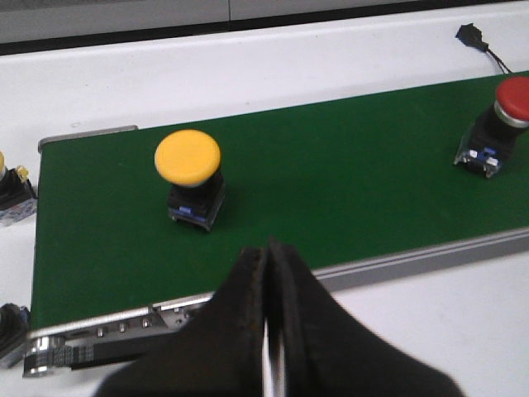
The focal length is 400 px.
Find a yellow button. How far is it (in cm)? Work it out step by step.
Location: (188, 153)
Opposite edges: (154, 157), (220, 157)
Apparent span = 220 - 154 = 66 px
Actual span ≈ 3.8 cm
Depth = focal length × actual span / apparent span = 400 × 3.8 / 66 = 23.0 cm
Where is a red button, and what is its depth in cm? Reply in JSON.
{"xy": [513, 91], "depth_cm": 28.7}
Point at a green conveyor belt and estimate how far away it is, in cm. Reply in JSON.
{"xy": [351, 178], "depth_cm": 31.9}
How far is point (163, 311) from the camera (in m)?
0.269
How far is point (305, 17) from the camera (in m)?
0.516
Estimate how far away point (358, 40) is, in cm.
50.0
